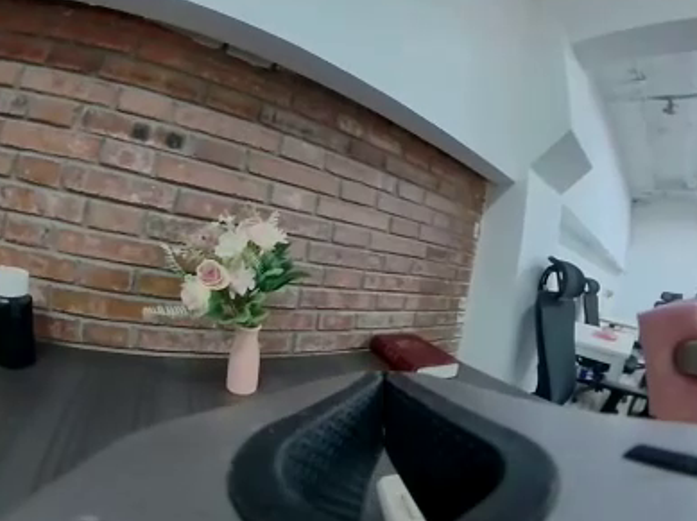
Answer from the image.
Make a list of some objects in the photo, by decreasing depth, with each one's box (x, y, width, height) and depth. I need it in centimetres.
1. black office chair: [582, 278, 18, 48], 224.5 cm
2. white desk: [575, 322, 61, 54], 110.2 cm
3. black office chair: [536, 256, 50, 149], 88.6 cm
4. dark red book: [369, 333, 90, 45], 68.2 cm
5. pink vase: [226, 328, 34, 68], 42.7 cm
6. flower bouquet: [143, 213, 162, 181], 33.9 cm

